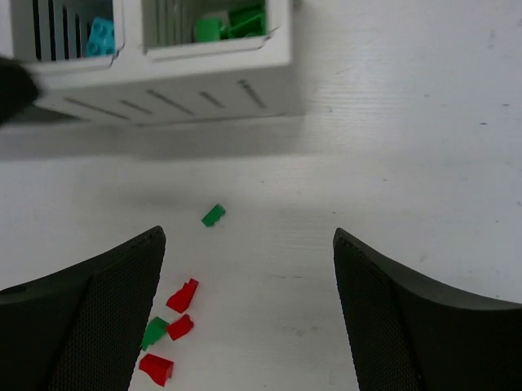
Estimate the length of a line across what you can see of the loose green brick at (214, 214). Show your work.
Actual size ~ 2.6 cm
Opposite edges: (204, 225), (223, 206)
Size in pixels = sqrt((223 - 204)**2 + (225 - 206)**2) = 27 px
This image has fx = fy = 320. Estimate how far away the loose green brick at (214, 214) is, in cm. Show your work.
Distance from the camera = focal length * actual size / size in pixels = 320 * 2.6 / 27 = 30.8 cm
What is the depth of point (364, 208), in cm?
29.1
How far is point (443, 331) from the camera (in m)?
0.059
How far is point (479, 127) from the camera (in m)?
0.269
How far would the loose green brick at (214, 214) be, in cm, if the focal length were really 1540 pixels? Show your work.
Distance from the camera = focal length * actual size / size in pixels = 1540 * 2.6 / 27 = 148.3 cm
